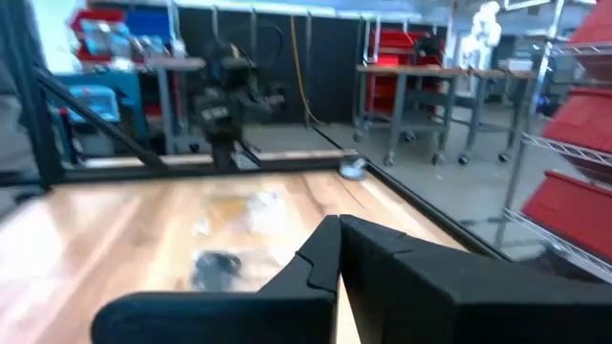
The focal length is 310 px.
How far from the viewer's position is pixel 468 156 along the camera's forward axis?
3307 mm

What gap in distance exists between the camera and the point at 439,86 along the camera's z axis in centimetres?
393.3

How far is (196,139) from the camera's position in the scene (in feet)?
8.55

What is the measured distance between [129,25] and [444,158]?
345.6 centimetres

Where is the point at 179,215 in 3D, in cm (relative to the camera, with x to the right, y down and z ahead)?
(-22.6, 7.3, 54.5)

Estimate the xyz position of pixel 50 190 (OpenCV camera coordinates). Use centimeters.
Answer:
(-52.6, 3.4, 62.7)

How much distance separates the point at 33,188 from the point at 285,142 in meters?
3.15

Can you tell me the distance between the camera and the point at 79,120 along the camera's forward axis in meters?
2.35

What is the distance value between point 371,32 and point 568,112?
11.753 feet

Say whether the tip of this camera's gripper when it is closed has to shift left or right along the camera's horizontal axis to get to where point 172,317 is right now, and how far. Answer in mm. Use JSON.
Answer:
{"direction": "left", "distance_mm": 26}

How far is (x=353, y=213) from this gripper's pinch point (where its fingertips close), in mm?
472

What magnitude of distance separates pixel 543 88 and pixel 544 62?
0.320 ft

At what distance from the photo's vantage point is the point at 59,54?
9.526ft

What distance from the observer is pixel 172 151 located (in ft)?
8.30

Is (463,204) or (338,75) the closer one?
(463,204)

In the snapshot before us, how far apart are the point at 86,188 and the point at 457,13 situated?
5.13 m

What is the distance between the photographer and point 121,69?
2.29 m

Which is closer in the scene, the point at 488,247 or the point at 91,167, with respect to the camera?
the point at 488,247

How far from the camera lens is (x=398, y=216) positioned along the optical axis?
22.23 inches

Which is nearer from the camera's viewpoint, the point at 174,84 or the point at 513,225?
the point at 513,225

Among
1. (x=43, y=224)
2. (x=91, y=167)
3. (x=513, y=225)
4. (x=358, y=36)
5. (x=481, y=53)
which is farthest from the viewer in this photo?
(x=358, y=36)

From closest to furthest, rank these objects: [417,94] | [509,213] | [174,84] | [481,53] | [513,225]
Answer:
[509,213] → [513,225] → [174,84] → [481,53] → [417,94]

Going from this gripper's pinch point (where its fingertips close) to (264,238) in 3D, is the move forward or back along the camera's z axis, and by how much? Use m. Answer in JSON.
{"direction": "forward", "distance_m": 0.370}

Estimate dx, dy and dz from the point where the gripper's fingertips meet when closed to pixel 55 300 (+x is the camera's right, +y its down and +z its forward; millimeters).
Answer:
(-294, 124, 236)

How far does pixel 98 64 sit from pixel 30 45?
91.11 inches

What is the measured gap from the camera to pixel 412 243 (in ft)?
0.24

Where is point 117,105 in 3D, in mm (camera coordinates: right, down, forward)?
(-1396, -503, 2252)
